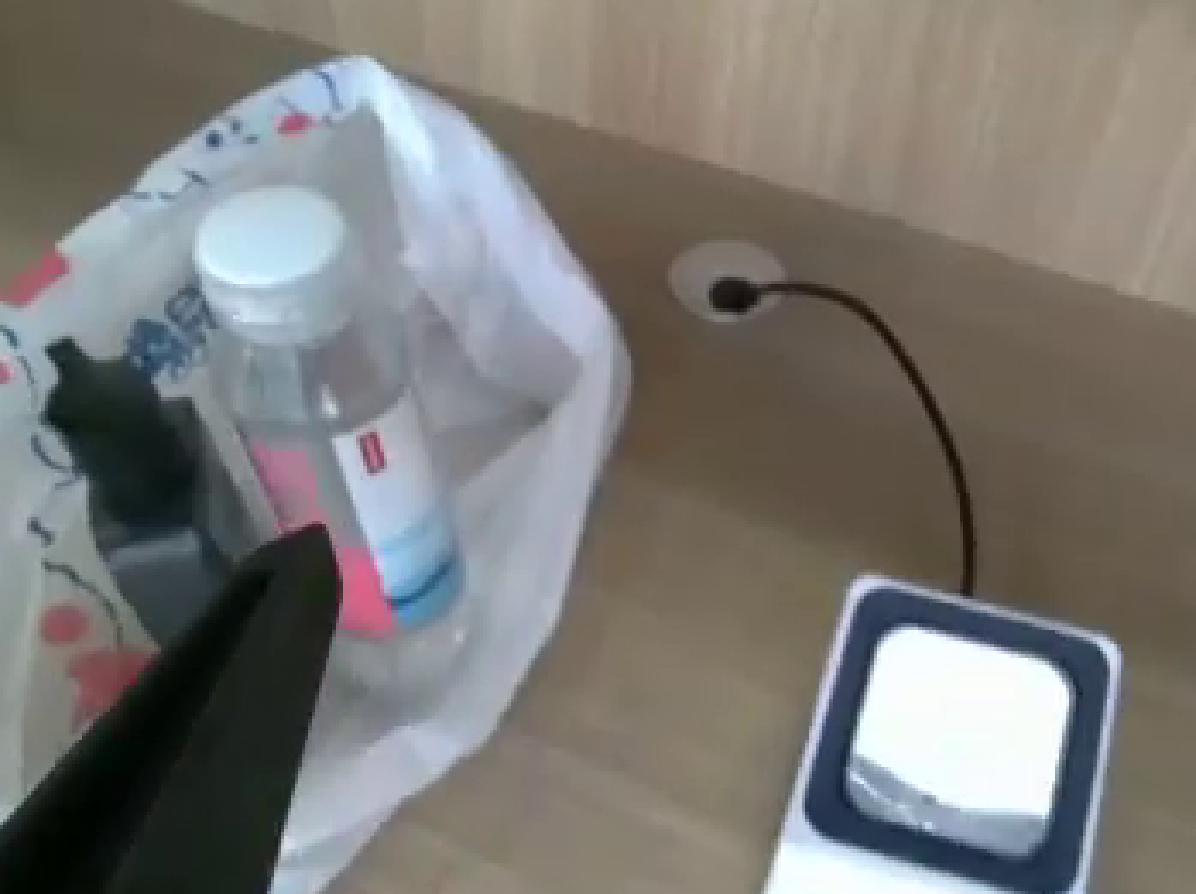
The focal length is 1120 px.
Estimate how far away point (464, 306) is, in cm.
48.5
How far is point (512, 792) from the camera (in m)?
0.413
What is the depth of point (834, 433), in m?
0.521
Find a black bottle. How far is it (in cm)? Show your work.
Pixel: (131, 433)
Edge pixels: (90, 502), (210, 452)
Size in pixels = sqrt((210 - 90)**2 + (502 - 452)**2) = 130 px
True size ~ 4.0 cm
Distance from the camera = focal length * true size / size in pixels = 1120 * 4.0 / 130 = 34.5 cm
